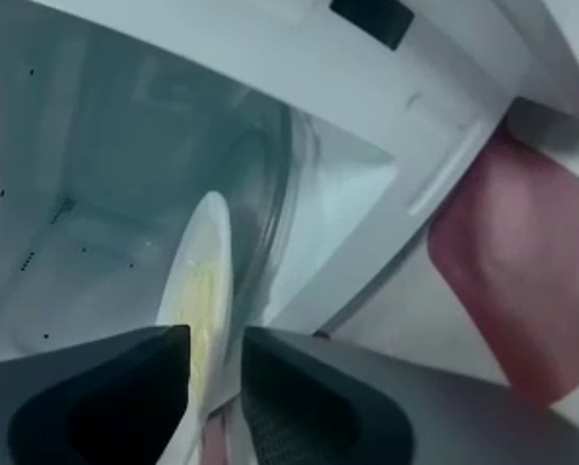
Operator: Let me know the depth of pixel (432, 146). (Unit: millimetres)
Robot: Looks like 88 millimetres.
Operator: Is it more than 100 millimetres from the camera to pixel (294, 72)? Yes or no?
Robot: no
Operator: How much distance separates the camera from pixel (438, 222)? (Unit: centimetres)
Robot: About 12.2 centimetres.
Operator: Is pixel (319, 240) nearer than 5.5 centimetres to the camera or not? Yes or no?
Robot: no
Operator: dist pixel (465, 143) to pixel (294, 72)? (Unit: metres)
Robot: About 0.062 metres, straight-line.
